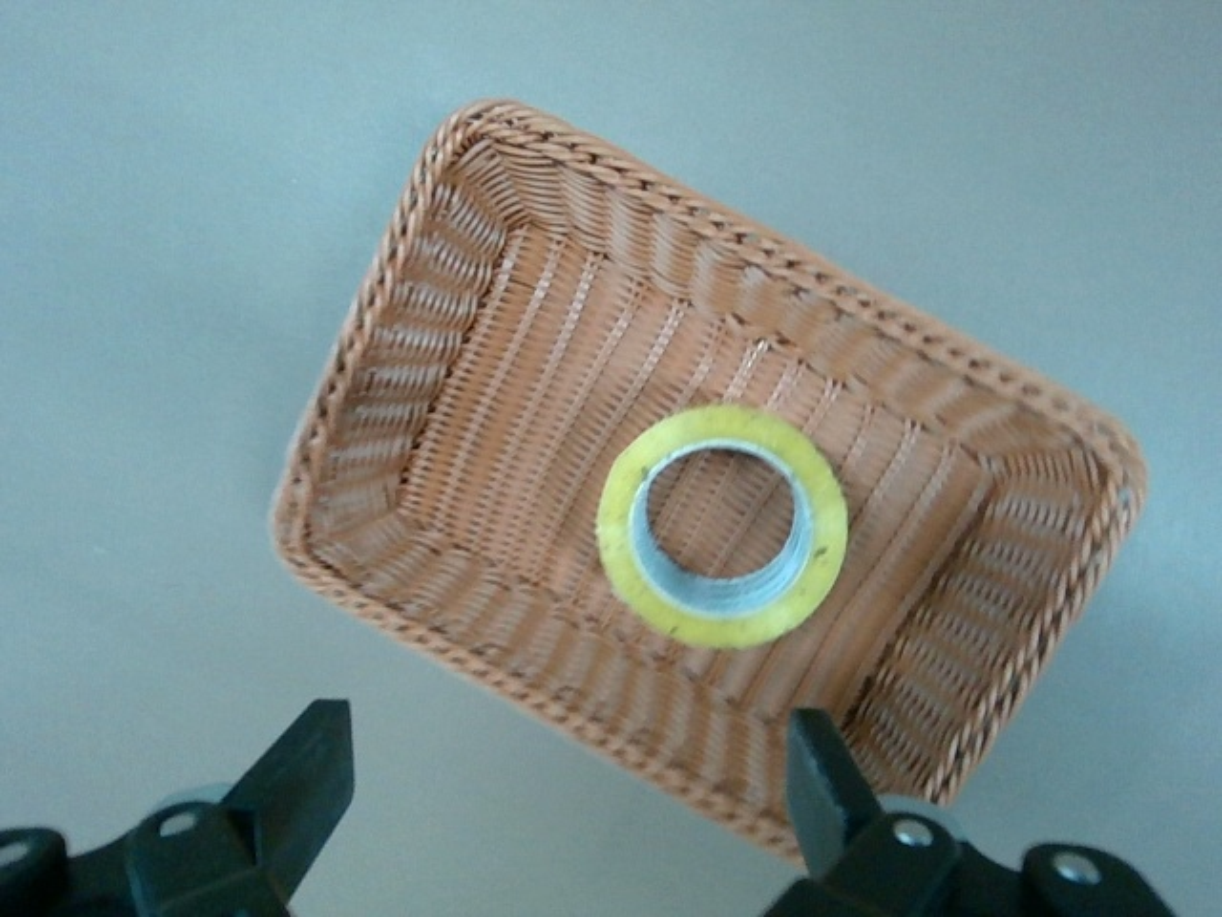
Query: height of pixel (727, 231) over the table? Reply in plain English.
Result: Relative to the table, the height of pixel (727, 231) is 60mm.
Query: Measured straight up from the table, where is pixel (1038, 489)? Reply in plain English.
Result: Pixel (1038, 489) is 31mm above the table.
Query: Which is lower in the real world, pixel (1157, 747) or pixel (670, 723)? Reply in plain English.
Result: The one that's lower is pixel (1157, 747).
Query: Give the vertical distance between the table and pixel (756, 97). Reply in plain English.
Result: Measured up from the table, pixel (756, 97) is at 0mm.
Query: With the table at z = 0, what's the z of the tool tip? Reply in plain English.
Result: The tool tip's height over the table is 235mm.
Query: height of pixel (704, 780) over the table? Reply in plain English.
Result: Pixel (704, 780) is 57mm above the table.
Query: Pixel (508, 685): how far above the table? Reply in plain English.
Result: Relative to the table, the height of pixel (508, 685) is 61mm.
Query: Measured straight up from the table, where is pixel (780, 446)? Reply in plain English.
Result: Measured up from the table, pixel (780, 446) is at 56mm.
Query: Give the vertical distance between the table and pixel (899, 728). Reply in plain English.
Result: Relative to the table, the height of pixel (899, 728) is 33mm.
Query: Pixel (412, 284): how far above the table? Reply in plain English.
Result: Pixel (412, 284) is 45mm above the table.
